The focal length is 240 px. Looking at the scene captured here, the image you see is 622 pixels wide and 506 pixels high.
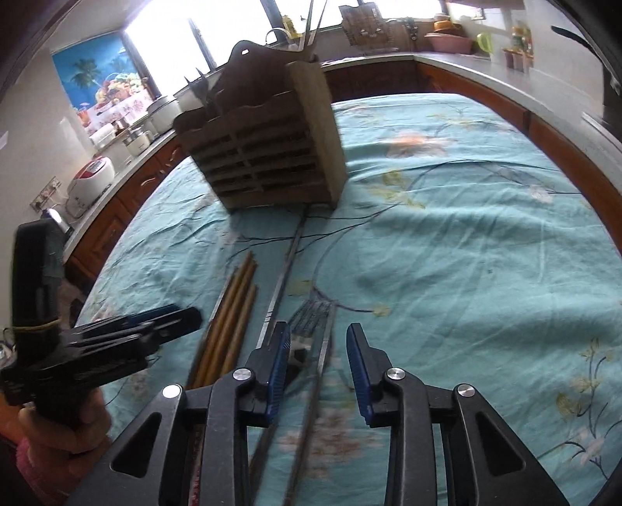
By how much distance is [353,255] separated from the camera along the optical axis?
17.0cm

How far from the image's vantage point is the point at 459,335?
111 millimetres

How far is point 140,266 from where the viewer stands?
10.32 inches

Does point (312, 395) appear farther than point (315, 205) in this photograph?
No

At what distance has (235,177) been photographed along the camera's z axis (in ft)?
0.695

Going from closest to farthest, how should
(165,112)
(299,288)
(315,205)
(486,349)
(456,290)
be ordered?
(486,349) → (456,290) → (299,288) → (315,205) → (165,112)

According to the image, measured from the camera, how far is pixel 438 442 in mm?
81

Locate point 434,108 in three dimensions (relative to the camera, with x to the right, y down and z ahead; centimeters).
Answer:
(20.2, -26.8, 30.5)

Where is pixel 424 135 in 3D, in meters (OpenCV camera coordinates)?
(0.139, -0.168, 0.251)

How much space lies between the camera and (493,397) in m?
0.083

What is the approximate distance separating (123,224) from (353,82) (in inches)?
49.71

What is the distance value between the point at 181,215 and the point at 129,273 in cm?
11.6

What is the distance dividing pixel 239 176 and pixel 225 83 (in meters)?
0.107

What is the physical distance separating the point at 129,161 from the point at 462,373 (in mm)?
1817

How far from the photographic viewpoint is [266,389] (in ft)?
0.240

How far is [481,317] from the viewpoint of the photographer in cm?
11.1
